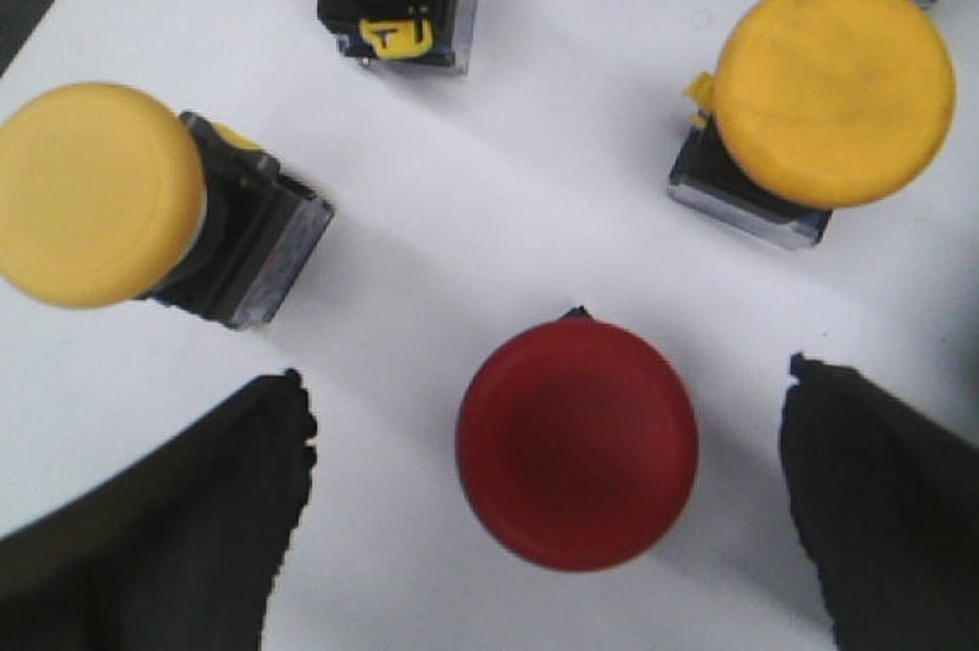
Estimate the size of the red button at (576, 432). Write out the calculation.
Real size ≈ 3.8 cm
Edge pixels: (576, 319), (576, 570)
Apparent size = 570 - 319 = 251 px
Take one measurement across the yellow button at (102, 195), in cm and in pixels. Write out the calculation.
Real size ≈ 3.7 cm
Edge pixels: (102, 83), (102, 304)
Apparent size = 304 - 83 = 221 px
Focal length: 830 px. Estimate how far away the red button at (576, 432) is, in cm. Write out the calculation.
Depth = focal length · real size / apparent size = 830 · 3.8 / 251 = 12.6 cm
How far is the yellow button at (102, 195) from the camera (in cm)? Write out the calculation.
Depth = focal length · real size / apparent size = 830 · 3.7 / 221 = 13.9 cm
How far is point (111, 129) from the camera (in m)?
0.139
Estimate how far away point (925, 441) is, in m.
0.089
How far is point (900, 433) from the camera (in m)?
0.091
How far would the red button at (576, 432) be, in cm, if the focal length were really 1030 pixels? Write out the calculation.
Depth = focal length · real size / apparent size = 1030 · 3.8 / 251 = 15.6 cm
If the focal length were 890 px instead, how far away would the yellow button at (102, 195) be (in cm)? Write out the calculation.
Depth = focal length · real size / apparent size = 890 · 3.7 / 221 = 14.9 cm
